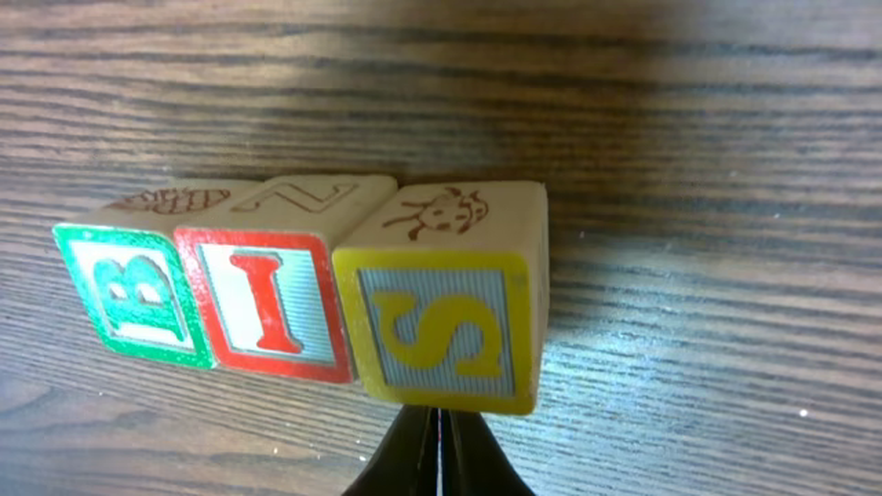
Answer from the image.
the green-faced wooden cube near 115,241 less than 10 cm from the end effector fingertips Yep.
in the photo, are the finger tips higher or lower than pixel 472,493 The finger tips are higher in the photo.
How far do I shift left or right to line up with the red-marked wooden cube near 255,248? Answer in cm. I'd say 2.9 cm to the left.
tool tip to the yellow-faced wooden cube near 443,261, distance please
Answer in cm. 4.6 cm from the fingertips.
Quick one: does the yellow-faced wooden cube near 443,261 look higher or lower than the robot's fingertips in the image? The yellow-faced wooden cube near 443,261 is higher in the image.
